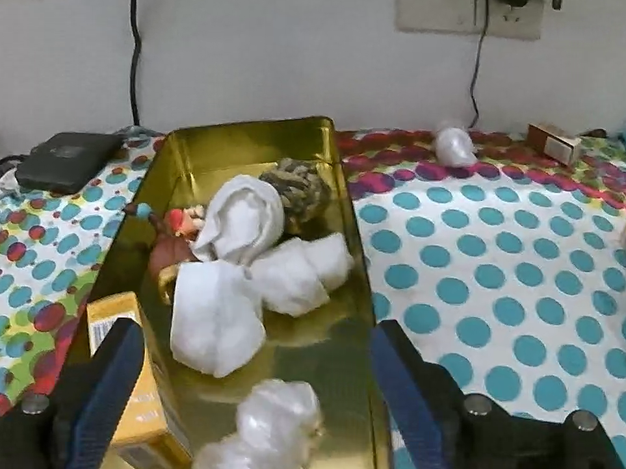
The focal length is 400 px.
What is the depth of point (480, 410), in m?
0.067
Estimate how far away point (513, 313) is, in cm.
21.6
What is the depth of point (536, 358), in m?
0.187
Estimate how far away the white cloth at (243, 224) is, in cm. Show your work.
True span ≈ 4.8 cm
Edges: (207, 211), (278, 238)
Span in pixels = √((278 − 207)² + (238 − 211)²) = 76 px
Depth = focal length × true span ÷ span in pixels = 400 × 4.8 ÷ 76 = 25.3 cm
